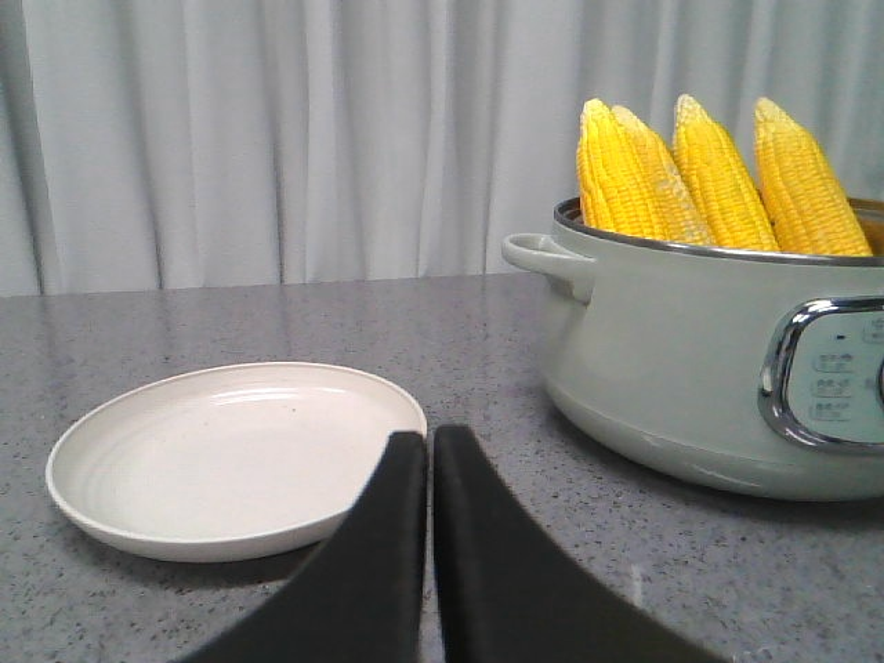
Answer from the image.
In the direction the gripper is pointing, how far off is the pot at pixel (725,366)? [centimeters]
18.5 cm

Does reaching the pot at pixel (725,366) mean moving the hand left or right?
Right

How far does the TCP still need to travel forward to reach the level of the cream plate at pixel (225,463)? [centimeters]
22.1 cm

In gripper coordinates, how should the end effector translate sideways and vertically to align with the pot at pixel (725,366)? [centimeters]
Right by 14.2 cm, then down by 7.4 cm

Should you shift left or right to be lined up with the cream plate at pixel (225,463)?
Left

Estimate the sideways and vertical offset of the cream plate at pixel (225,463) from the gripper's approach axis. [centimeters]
Left by 10.7 cm, then down by 15.1 cm

